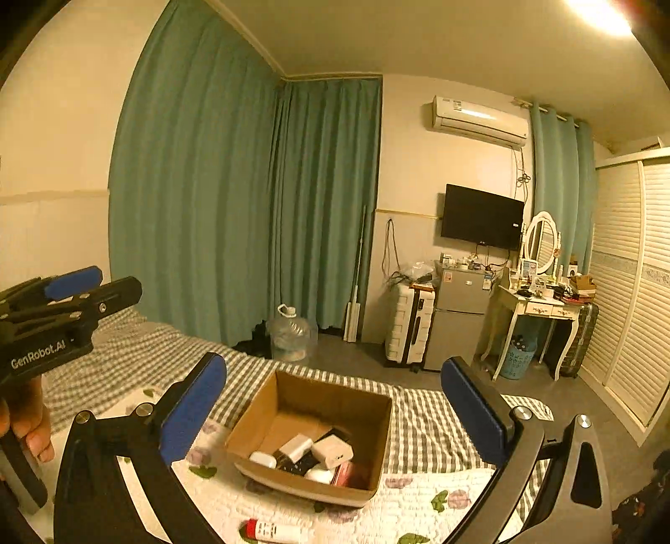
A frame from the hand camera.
Would you say the white suitcase at column 408, row 327 lies more than 1 meter from where the camera is? Reply YES or NO.
Answer:
YES
Compare the depth of the white case at column 263, row 459 and the dressing table at column 540, row 310; which is closer to the camera?
Answer:
Should be the white case.
how far the small fridge at column 459, row 318 from the white suitcase at column 408, row 327
Answer:
Around 0.38 meters, point to point.
Range to the checked blanket at column 159, row 352?
Answer:
Estimated at 0.59 meters.
How far into the scene is the open cardboard box at column 268, row 412, counting from the camera?
Answer:
Somewhere near 0.43 meters.
